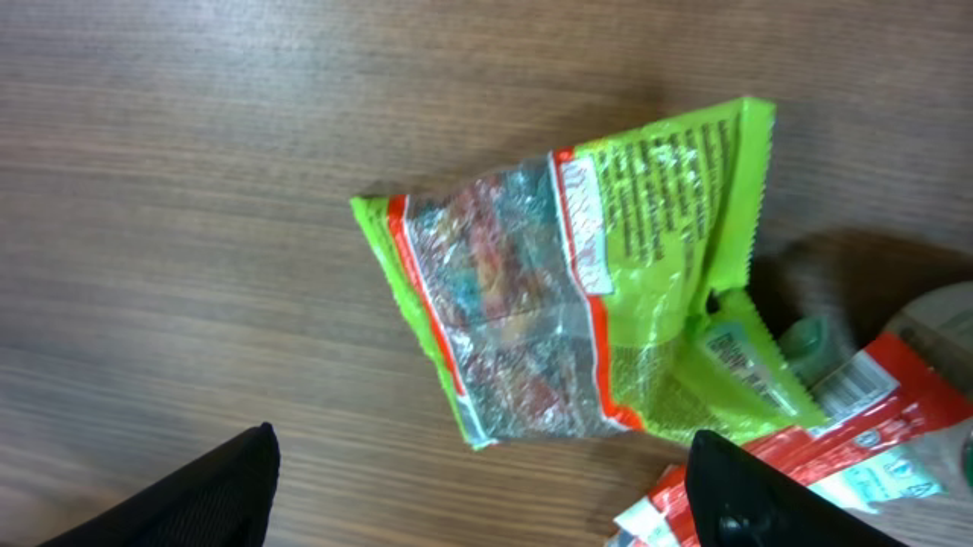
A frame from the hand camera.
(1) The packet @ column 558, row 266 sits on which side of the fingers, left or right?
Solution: Right
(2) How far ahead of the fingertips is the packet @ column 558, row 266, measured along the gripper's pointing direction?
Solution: ~3.8 in
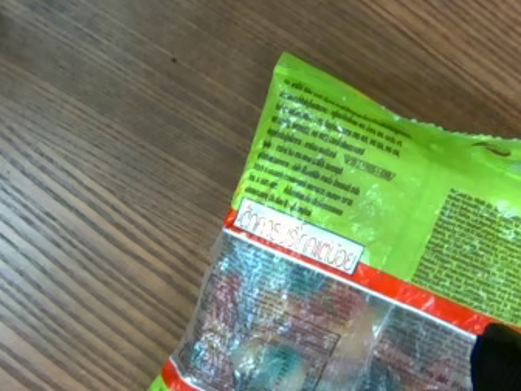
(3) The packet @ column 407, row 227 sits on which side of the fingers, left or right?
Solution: Right
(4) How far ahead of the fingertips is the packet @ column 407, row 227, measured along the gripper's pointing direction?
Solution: ~3.5 in
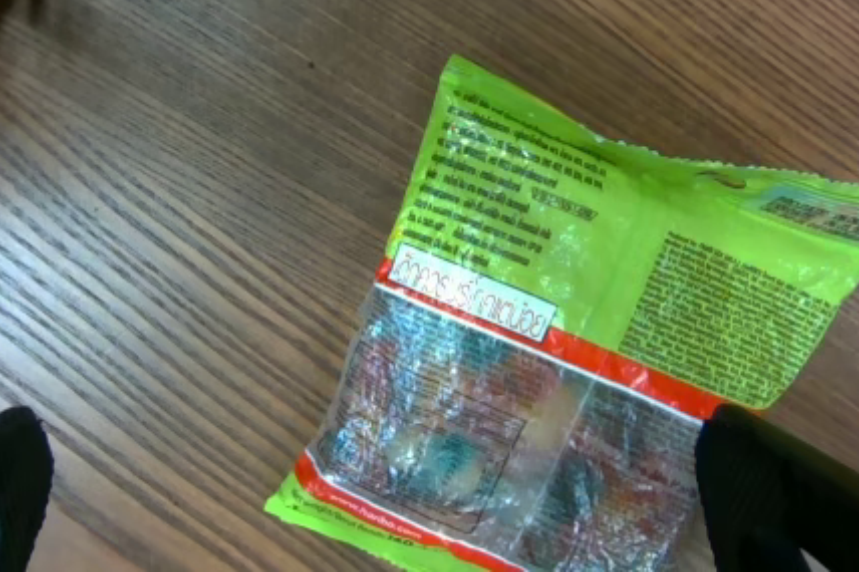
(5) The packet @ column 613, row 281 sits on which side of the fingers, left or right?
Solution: Right
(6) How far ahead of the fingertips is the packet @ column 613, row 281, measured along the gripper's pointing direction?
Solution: ~3.5 in
